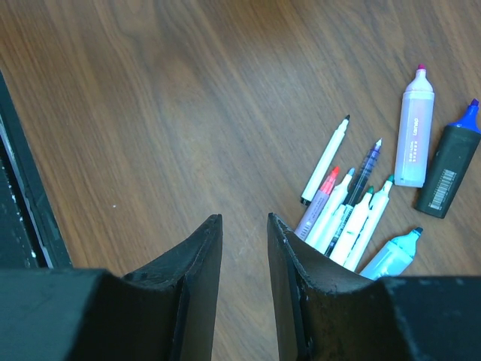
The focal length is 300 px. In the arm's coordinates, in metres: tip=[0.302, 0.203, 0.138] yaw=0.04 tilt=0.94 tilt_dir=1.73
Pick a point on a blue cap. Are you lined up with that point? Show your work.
Blue cap: at (467, 122)
Where the gripper would land if lowered vertically: (267, 212)
Gap right in the picture ~ 0.162 m
Gap up in the picture ~ 0.074 m
Picture right, in the arm's axes = (cos(yaw), sin(yaw)) = (cos(0.04), sin(0.04)) = (0.999, 0.040)
Picture up, in the arm's axes = (-sin(yaw), cos(yaw)) = (-0.040, 0.999)
Move = gap right * picture right + gap up * picture up = 0.162 * (0.999, 0.040) + 0.074 * (-0.040, 0.999) = (0.159, 0.080) m
New position = tip + move = (0.302, 0.203) + (0.159, 0.080) = (0.461, 0.283) m
Distance to move = sqrt(0.159**2 + 0.080**2) = 0.178 m
Lined up (within 0.02 m)? 0.178 >= 0.02, so no
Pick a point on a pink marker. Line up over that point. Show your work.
Pink marker: at (321, 197)
Where the gripper would land if lowered vertically: (267, 212)
Gap right in the picture ~ 0.048 m
Gap up in the picture ~ 0.014 m
Picture right, in the arm's axes = (cos(yaw), sin(yaw)) = (cos(0.04), sin(0.04)) = (0.999, 0.040)
Picture up, in the arm's axes = (-sin(yaw), cos(yaw)) = (-0.040, 0.999)
Move = gap right * picture right + gap up * picture up = 0.048 * (0.999, 0.040) + 0.014 * (-0.040, 0.999) = (0.047, 0.016) m
New position = tip + move = (0.302, 0.203) + (0.047, 0.016) = (0.349, 0.219) m
Distance to move = sqrt(0.047**2 + 0.016**2) = 0.050 m
Lined up before moving (within 0.02 m)? 0.050 >= 0.02, so no
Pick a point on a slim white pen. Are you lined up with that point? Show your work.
Slim white pen: at (321, 168)
Where the gripper would land if lowered vertically: (267, 212)
Gap right in the picture ~ 0.049 m
Gap up in the picture ~ 0.039 m
Picture right, in the arm's axes = (cos(yaw), sin(yaw)) = (cos(0.04), sin(0.04)) = (0.999, 0.040)
Picture up, in the arm's axes = (-sin(yaw), cos(yaw)) = (-0.040, 0.999)
Move = gap right * picture right + gap up * picture up = 0.049 * (0.999, 0.040) + 0.039 * (-0.040, 0.999) = (0.047, 0.041) m
New position = tip + move = (0.302, 0.203) + (0.047, 0.041) = (0.349, 0.244) m
Distance to move = sqrt(0.047**2 + 0.041**2) = 0.062 m
Lined up (within 0.02 m)? 0.062 >= 0.02, so no
